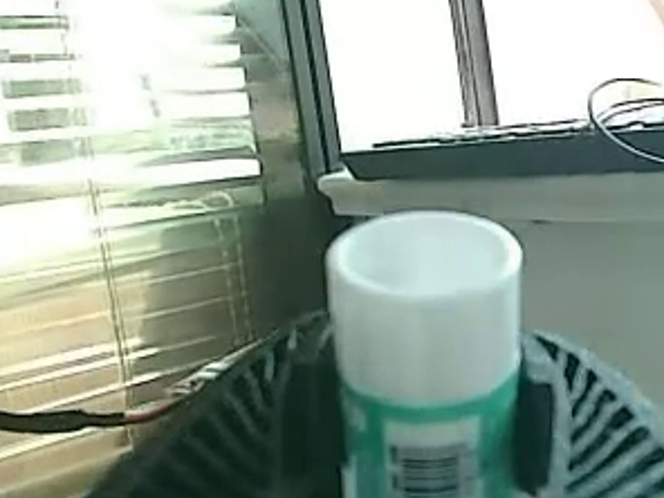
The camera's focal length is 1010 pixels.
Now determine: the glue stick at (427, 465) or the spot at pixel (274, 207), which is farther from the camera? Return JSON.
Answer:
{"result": "spot at pixel (274, 207)"}
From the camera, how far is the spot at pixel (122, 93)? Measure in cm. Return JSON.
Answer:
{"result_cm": 79}
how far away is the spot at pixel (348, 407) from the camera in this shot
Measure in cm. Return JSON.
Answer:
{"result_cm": 12}
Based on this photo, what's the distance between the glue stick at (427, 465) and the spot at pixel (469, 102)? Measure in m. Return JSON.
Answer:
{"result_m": 0.85}
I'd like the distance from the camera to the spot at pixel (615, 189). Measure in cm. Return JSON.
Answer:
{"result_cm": 55}
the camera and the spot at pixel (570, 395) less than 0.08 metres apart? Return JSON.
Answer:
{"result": false}
